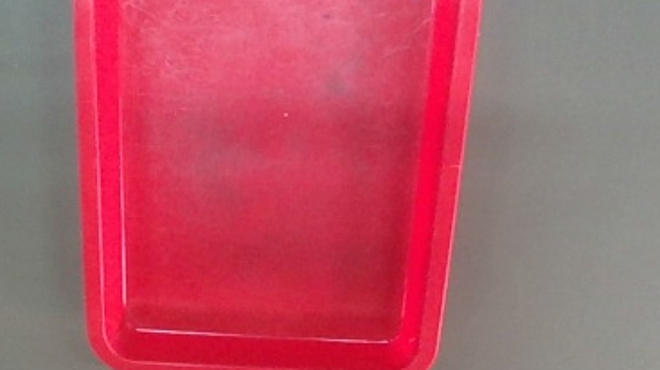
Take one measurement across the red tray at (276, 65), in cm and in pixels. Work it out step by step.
Actual size: about 26.3 cm
Opposite edges: (80, 140), (461, 155)
Apparent size = sqrt((461 - 80)^2 + (155 - 140)^2) = 381 px
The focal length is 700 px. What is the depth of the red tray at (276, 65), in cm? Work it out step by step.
Distance = focal length * actual size / apparent size = 700 * 26.3 / 381 = 48.3 cm
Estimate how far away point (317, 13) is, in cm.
47.8
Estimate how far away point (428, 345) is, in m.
0.523
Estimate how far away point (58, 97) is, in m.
0.502
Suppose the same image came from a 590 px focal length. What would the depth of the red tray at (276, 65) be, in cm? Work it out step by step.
Distance = focal length * actual size / apparent size = 590 * 26.3 / 381 = 40.7 cm
